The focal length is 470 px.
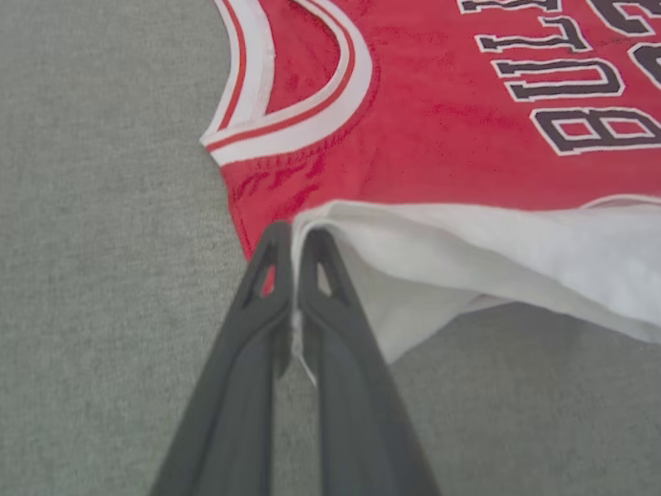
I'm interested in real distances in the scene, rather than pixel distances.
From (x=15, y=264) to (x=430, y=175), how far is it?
0.181 metres

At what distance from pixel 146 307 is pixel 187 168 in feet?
0.214

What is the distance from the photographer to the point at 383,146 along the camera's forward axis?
216mm

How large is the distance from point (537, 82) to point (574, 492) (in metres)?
0.185

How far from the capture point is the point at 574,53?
0.818 feet

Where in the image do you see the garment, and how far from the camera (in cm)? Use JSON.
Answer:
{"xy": [527, 62], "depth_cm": 24.4}

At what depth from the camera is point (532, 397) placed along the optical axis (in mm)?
183

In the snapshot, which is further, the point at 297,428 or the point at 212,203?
the point at 212,203

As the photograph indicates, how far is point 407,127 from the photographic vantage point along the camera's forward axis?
22.2 cm

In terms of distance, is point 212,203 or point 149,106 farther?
point 149,106

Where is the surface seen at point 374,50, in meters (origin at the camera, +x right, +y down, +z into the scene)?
(0.024, -0.106, 0.243)

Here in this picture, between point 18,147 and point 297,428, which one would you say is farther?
point 18,147

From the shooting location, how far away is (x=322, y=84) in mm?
232

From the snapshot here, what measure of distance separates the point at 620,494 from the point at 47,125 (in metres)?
0.287

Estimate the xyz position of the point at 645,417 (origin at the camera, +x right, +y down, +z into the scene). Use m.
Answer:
(0.119, 0.064, 0.184)

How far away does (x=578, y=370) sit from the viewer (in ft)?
0.614

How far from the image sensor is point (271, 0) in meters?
0.261

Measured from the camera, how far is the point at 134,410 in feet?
0.561
